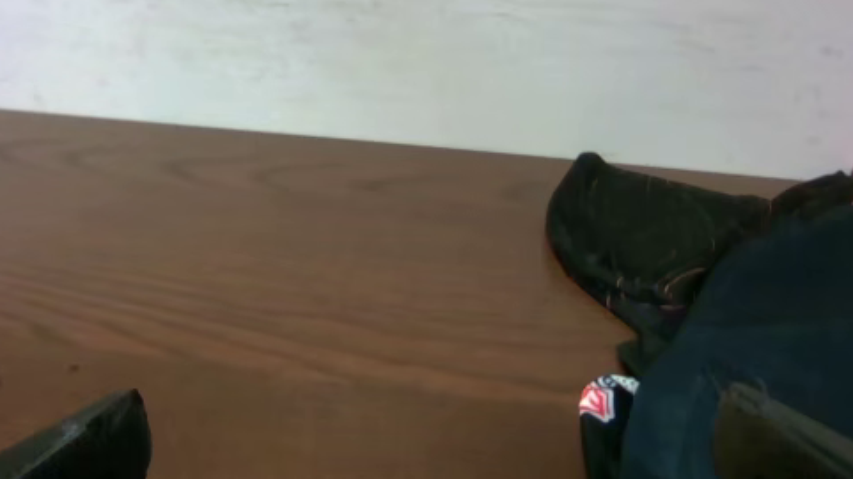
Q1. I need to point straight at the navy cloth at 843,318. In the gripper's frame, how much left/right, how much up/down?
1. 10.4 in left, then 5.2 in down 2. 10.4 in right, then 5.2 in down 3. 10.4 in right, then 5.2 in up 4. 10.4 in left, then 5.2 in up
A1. 2. 10.4 in right, then 5.2 in down

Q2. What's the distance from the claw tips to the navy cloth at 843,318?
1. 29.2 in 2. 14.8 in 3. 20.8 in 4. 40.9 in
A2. 2. 14.8 in

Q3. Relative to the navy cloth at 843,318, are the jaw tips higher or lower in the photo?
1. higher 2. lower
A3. 2. lower

